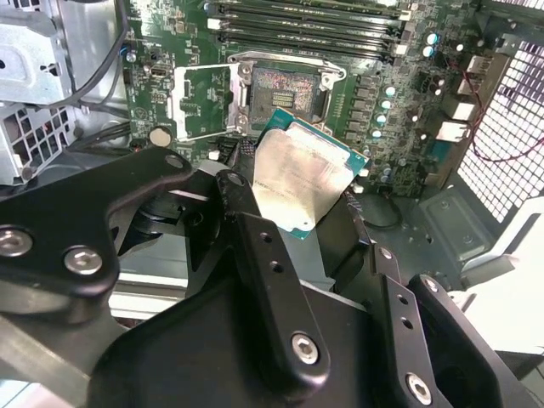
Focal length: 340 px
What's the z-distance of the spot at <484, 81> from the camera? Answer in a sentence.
The camera sees the spot at <484, 81> at a depth of 274 mm.
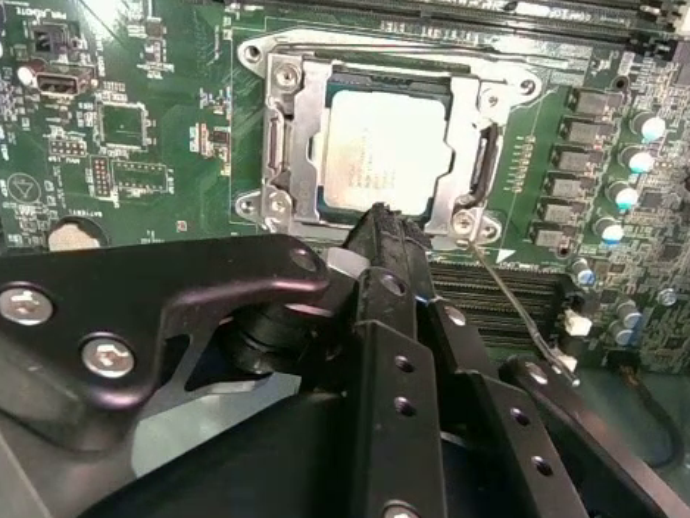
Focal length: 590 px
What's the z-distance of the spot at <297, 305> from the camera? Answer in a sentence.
The camera sees the spot at <297, 305> at a depth of 107 mm.
